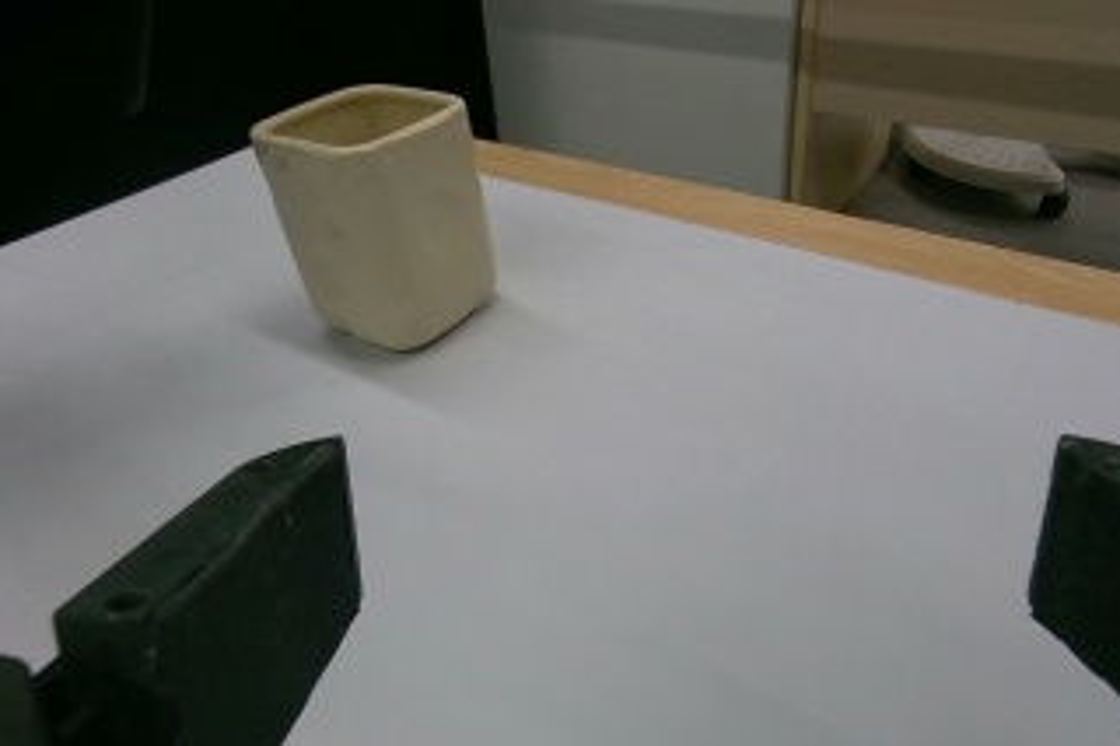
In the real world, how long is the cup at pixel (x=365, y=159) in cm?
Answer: around 13.3 cm
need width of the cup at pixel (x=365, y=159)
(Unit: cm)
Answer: around 9.5 cm
